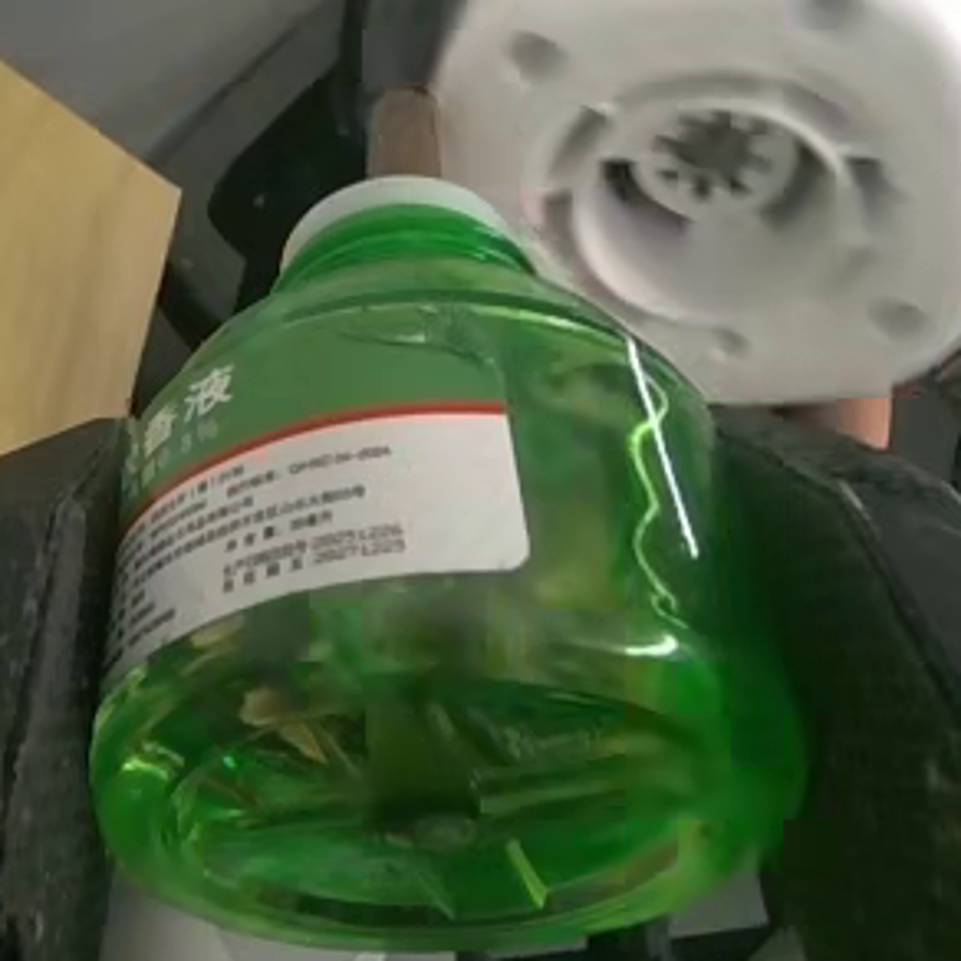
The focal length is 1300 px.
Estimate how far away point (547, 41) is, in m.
0.120
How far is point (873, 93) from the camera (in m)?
0.112
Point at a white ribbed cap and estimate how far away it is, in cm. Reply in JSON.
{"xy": [393, 189], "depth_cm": 10.4}
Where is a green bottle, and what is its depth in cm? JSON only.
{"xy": [445, 692], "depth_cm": 6.7}
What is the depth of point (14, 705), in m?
0.063
